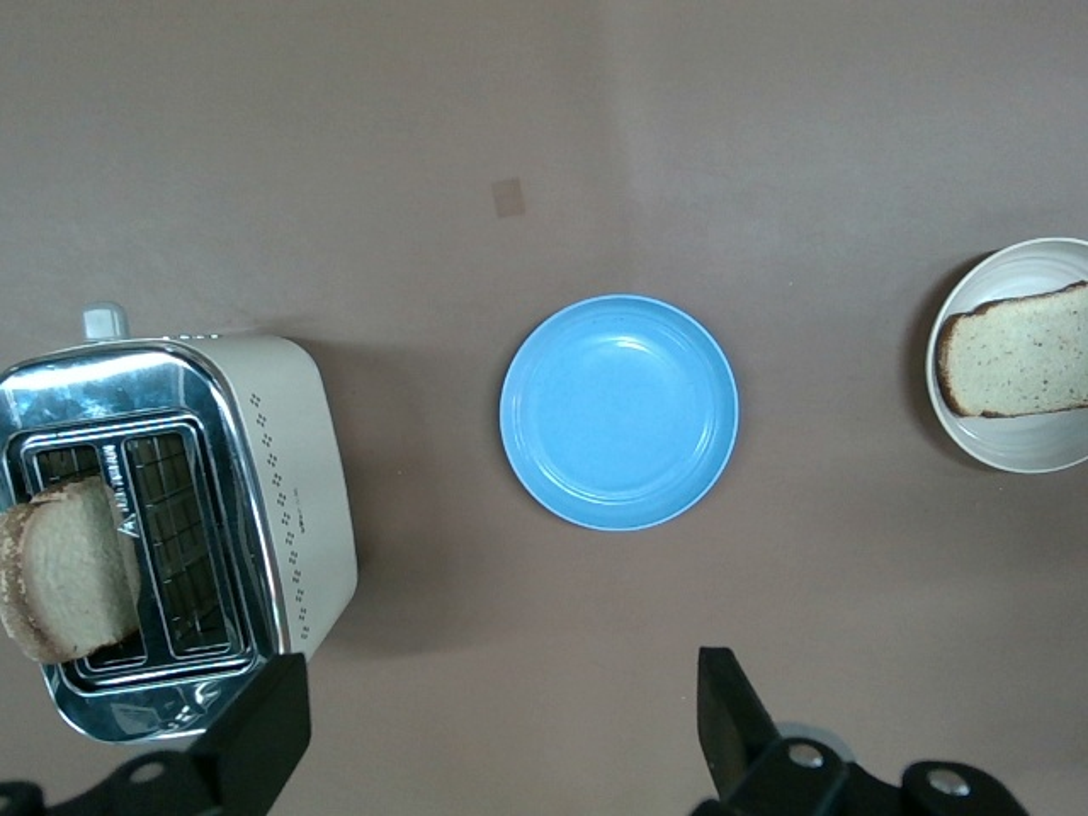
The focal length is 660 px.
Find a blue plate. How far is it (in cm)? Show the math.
Pixel: (617, 407)
Edge pixels: (500, 413), (736, 413)
Size in the image = 736 - 500 = 236 px
Physical size ≈ 19.8 cm
Distance from the camera = focal length × physical size / size in the image = 660 × 19.8 / 236 = 55.4 cm
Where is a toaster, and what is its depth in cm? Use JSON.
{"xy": [206, 429], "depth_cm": 38.4}
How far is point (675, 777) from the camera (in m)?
0.620
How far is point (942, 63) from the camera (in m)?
0.537
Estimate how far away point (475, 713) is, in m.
0.606
